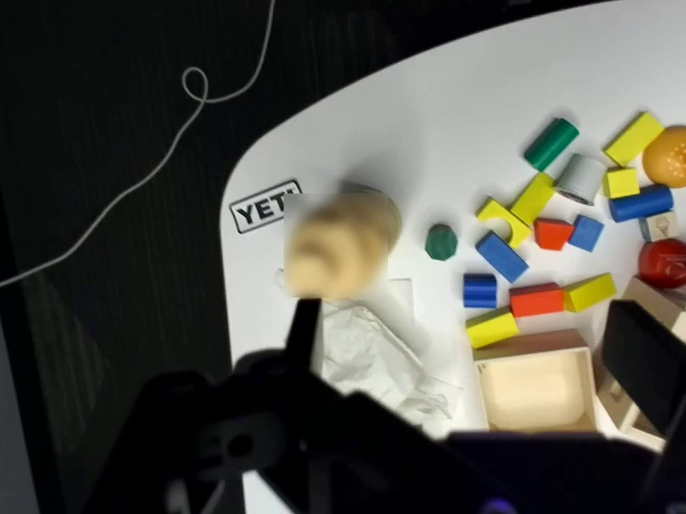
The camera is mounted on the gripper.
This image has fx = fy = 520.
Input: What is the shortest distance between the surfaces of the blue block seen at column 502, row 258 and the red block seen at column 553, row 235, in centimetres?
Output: 2.6 cm.
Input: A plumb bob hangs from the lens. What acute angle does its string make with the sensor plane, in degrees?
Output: 74°.
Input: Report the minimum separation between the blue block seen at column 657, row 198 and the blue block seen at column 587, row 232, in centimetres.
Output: 1.3 cm.
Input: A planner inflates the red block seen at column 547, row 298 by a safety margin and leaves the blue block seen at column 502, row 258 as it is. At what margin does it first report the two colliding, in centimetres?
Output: 1.5 cm.
